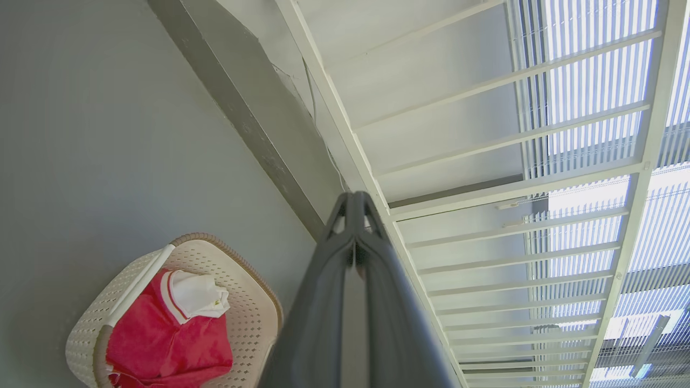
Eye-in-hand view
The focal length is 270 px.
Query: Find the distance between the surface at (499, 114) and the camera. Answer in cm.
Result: 96.8
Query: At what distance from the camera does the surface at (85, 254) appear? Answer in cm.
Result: 37.1
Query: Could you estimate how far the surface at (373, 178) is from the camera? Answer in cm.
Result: 93.1
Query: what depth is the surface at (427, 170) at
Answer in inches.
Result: 45.1
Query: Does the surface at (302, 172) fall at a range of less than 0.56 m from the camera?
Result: No.
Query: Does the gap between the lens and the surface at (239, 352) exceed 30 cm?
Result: Yes.
